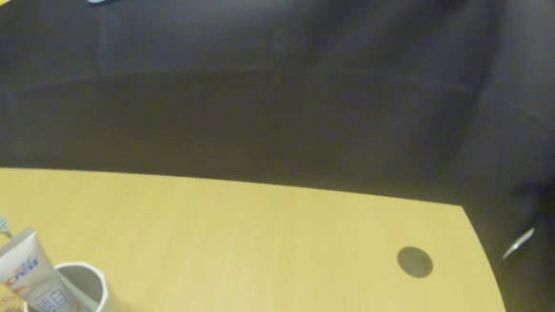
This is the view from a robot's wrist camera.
Query: I need to know: is pixel (350, 116) over 35 centimetres from the camera?
A: Yes
B: No
Result: A: Yes
Query: If you measured straight from pixel (136, 3) to pixel (350, 116) with a ruler, what would you get?
A: 40.4 centimetres
B: 21.6 centimetres
C: 11.6 centimetres
Result: A: 40.4 centimetres
Query: At what distance from the camera does pixel (158, 69) appear?
A: 17.7 centimetres
B: 28.8 centimetres
C: 46.7 centimetres
Result: C: 46.7 centimetres
Query: Please compute the straight-line distance between pixel (158, 69) and pixel (426, 94).
A: 44.3 centimetres
B: 20.8 centimetres
C: 200.9 centimetres
D: 94.3 centimetres
Result: A: 44.3 centimetres
Query: Need the farther of pixel (136, 119) and pixel (136, 3) from the camera.
A: pixel (136, 119)
B: pixel (136, 3)
Result: A: pixel (136, 119)
Query: How far is pixel (264, 101) from where the picture was taken?
A: 30.0 centimetres
B: 48.6 centimetres
Result: B: 48.6 centimetres
Query: Let me know whether pixel (79, 185) is farther from the camera than 80 centimetres.
A: Yes
B: No
Result: B: No
